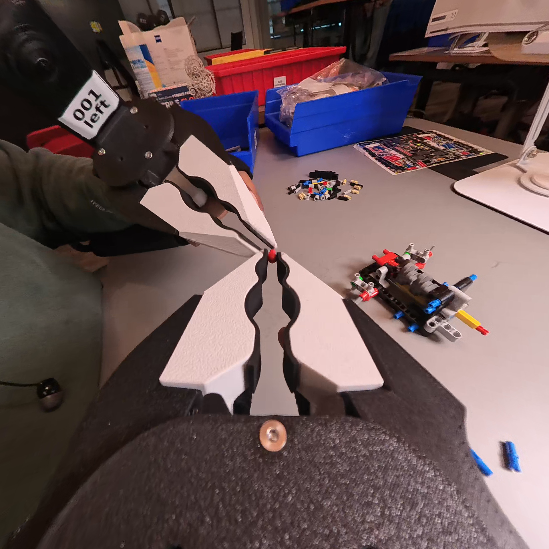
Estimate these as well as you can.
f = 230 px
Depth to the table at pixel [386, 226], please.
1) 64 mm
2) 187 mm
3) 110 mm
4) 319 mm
4
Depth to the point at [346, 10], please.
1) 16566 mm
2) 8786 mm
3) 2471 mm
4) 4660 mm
3
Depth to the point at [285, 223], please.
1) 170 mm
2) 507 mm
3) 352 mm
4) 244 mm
3
